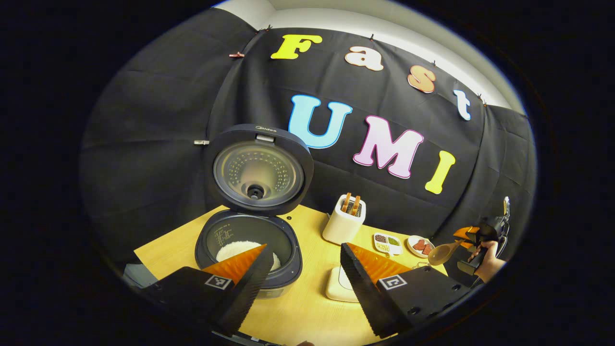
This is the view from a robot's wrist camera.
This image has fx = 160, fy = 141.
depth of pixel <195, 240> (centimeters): 36.4
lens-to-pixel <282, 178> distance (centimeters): 35.0
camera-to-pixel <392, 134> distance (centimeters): 71.4
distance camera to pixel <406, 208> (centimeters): 78.7
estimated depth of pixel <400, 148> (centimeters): 72.1
